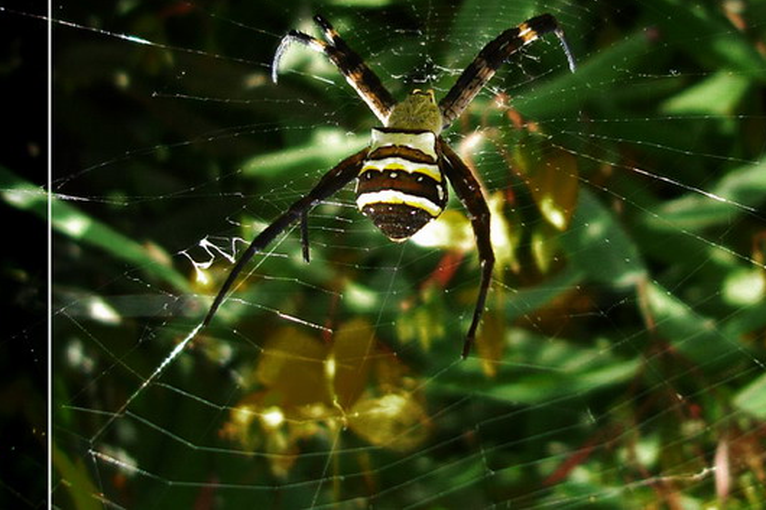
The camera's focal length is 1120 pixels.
**how wide the spider is?**
0.03 m, roughly.

**Find the distance between the spider and the camera.**
The depth is 0.12 m.

**What is the real-world size of the spider at its longest?**
About 0.05 m, I think.

